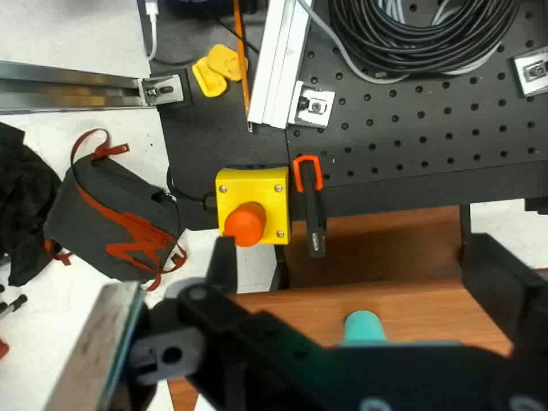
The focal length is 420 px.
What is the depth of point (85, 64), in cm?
120.9
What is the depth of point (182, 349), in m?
0.114
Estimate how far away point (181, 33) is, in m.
0.446
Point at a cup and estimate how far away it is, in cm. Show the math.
Pixel: (363, 329)
Edge pixels: (344, 328), (382, 327)
Apparent size = sqrt((382 - 344)**2 + (328 - 327)**2) = 38 px
Physical size ~ 3.9 cm
Distance from the camera = focal length * physical size / apparent size = 420 * 3.9 / 38 = 43.1 cm
